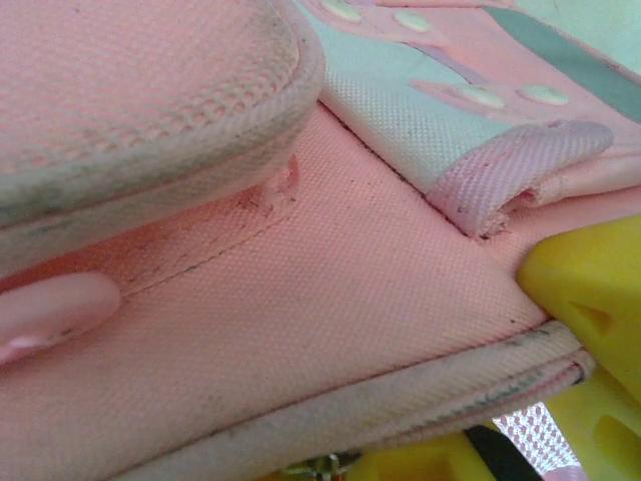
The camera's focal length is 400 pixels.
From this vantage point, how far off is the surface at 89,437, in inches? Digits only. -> 2
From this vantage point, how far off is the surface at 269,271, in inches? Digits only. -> 3
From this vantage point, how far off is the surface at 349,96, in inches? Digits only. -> 4
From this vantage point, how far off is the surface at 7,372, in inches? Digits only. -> 2
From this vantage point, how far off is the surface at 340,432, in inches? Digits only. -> 2
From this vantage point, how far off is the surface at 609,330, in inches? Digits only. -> 2
